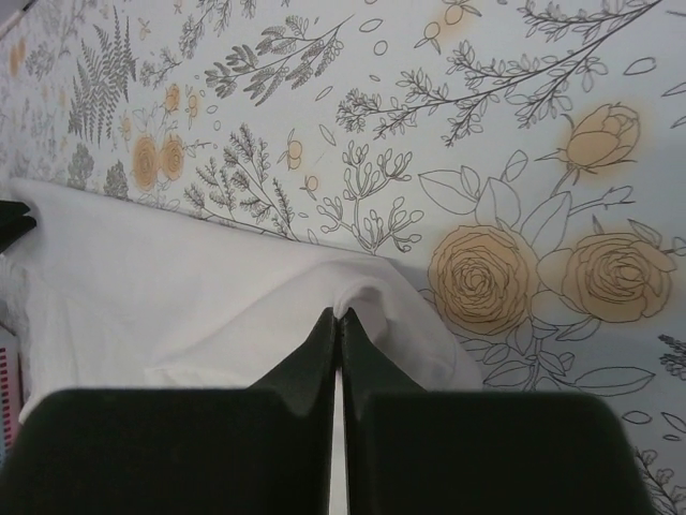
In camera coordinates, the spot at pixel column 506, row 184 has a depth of 14 centimetres.
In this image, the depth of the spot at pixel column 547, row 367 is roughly 13 centimetres.
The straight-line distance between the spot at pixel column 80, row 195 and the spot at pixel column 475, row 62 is 38 centimetres.
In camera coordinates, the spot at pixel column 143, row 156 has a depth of 31 centimetres.
